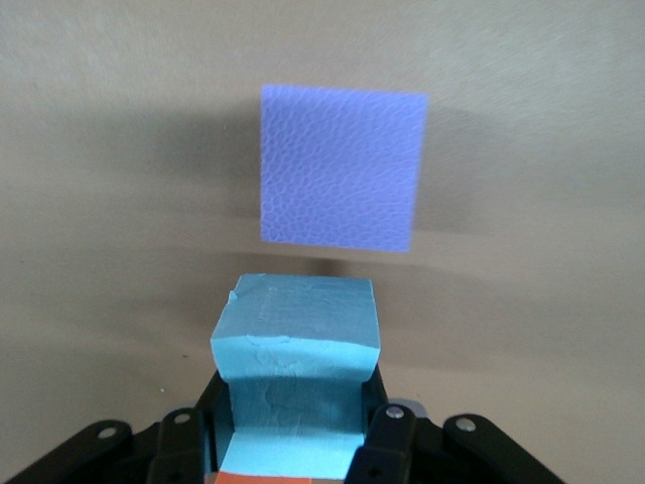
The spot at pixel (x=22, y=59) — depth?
7.9 inches
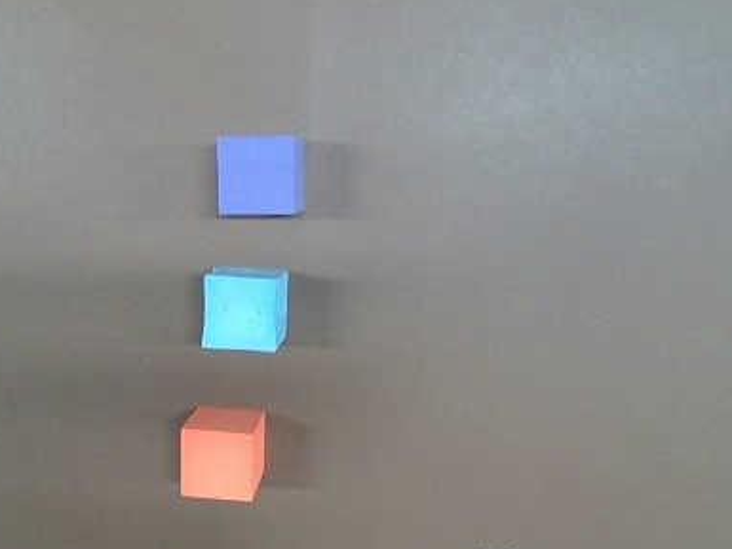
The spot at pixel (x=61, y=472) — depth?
26.7 inches
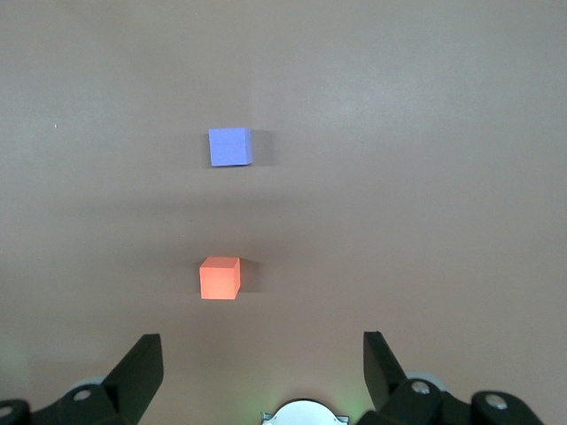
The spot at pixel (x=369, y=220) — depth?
24.8 inches
